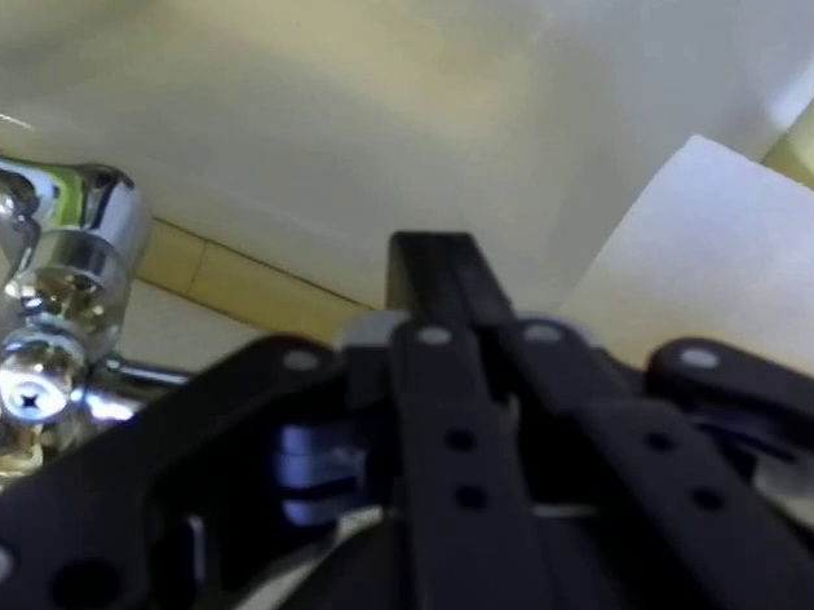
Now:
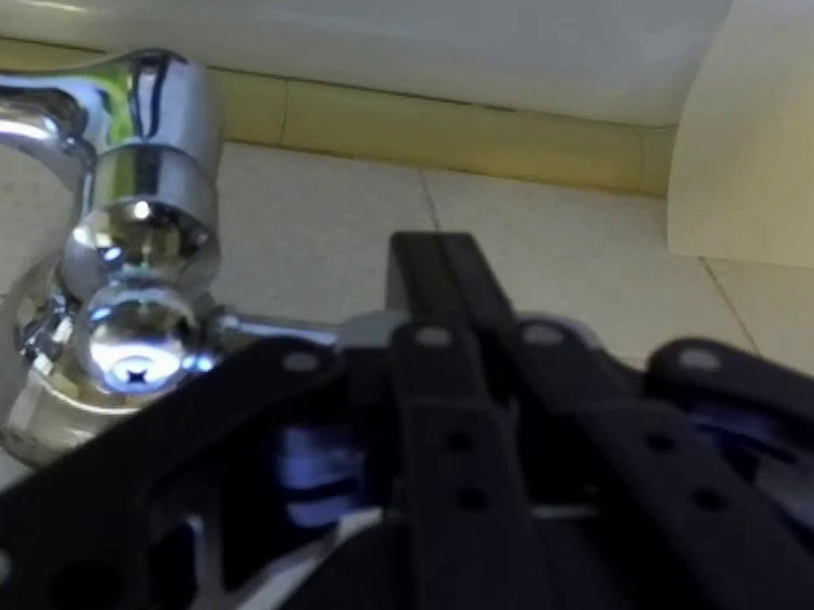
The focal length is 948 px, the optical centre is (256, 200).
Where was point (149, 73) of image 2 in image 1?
[99, 186]
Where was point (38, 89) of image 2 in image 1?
[8, 172]
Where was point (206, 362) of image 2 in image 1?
[93, 397]
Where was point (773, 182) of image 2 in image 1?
hidden
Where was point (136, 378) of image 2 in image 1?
[29, 402]
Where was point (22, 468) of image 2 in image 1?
out of view
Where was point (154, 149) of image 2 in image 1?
[91, 238]
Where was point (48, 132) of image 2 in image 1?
[5, 207]
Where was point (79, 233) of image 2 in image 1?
[9, 287]
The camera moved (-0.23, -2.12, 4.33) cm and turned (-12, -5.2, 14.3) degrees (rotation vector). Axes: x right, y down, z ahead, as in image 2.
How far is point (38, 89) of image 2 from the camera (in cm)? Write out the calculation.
Same point in image 1: (8, 172)
Lens distortion: small
Corrected for the turn = (8, 172) rotated by (12, 5.2, -14.3) degrees = (69, 26)
Disparity in y = 26 - 89 = -63 px
Pixels from centre = 26 - 200 = -174 px
Depth = (focal length * move down - pixels from centre * move ahead) / disparity = (948 * (-2.12) - (-174) * 4.33) / (-63) = (-2009.76 - (-753.42)) / (-63) = -1256.34 / (-63) = 19.9 cm
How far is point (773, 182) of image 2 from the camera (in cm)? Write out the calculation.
Same point in image 1: hidden, so can't triangulate
Depth ~ 37.1 cm
